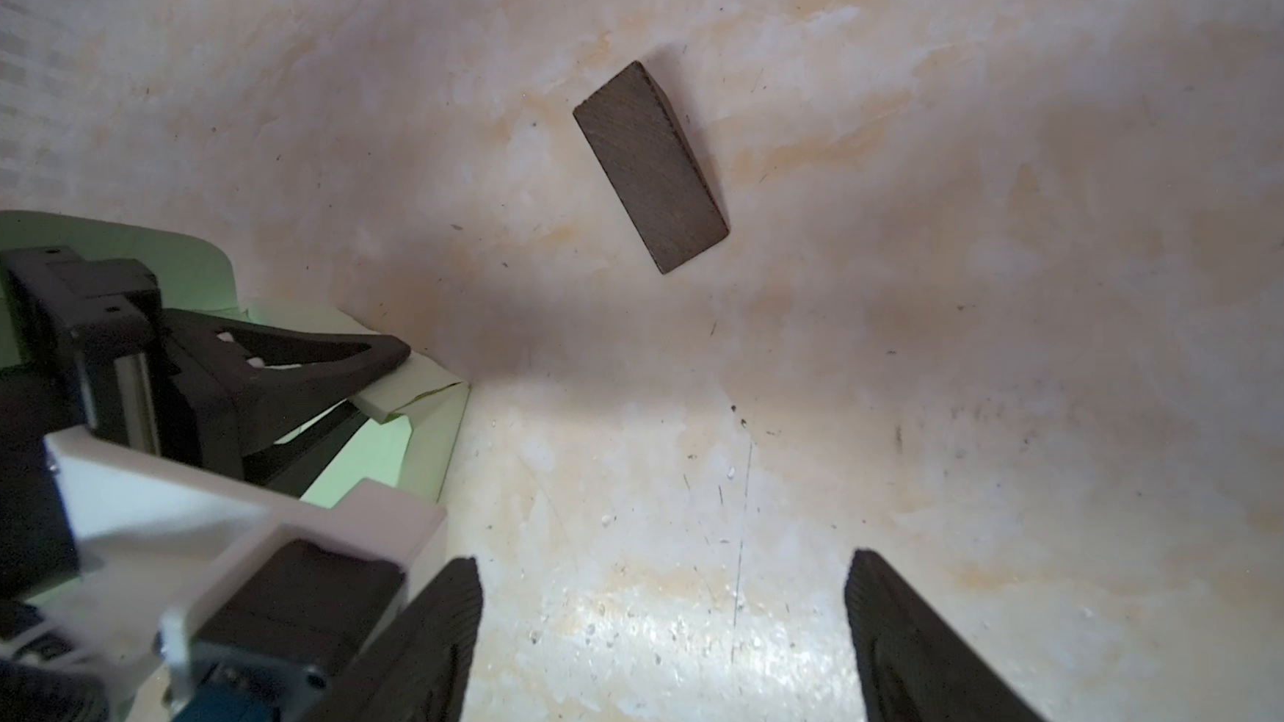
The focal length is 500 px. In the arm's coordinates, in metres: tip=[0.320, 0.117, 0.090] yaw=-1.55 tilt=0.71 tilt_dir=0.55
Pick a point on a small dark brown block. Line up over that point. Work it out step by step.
Small dark brown block: pixel (627, 118)
Going straight down, the gripper lands at: (748, 496)
Gap right in the picture ≈ -0.033 m
Gap up in the picture ≈ 0.123 m
Picture right, in the arm's axes = (cos(yaw), sin(yaw)) = (cos(-1.55), sin(-1.55)) = (0.021, -1.000)
Picture up, in the arm's axes = (-sin(yaw), cos(yaw)) = (1.000, 0.021)
Move = gap right × picture right + gap up × picture up = -0.033 × (0.021, -1.000) + 0.123 × (1.000, 0.021) = (0.122, 0.036) m
Goal = tip + move = (0.320, 0.117) + (0.122, 0.036) = (0.442, 0.153) m
Distance to move = √(0.122² + 0.036²) = 0.127 m
Lined up before moving (within 0.02 m)? 0.127 ≥ 0.02, so no
